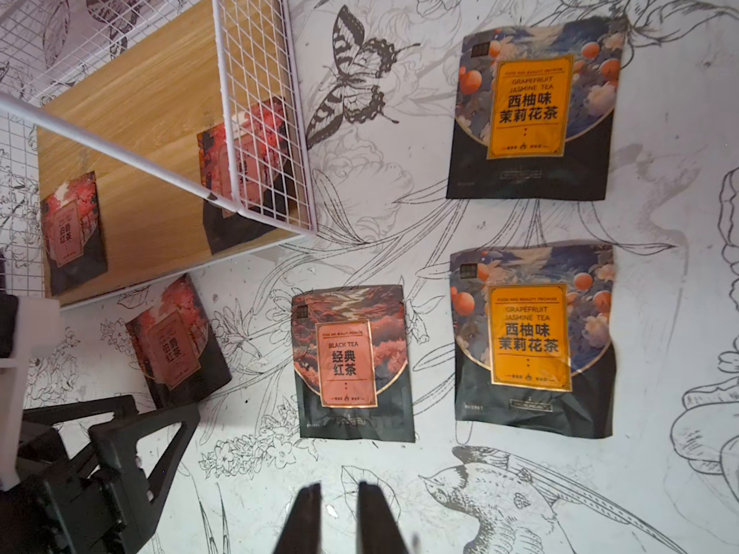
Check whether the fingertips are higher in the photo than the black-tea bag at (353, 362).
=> No.
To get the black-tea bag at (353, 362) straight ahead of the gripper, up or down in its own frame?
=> Down.
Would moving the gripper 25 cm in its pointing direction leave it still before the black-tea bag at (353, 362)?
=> No.
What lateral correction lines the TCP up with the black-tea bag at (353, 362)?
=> Right by 0.9 cm.
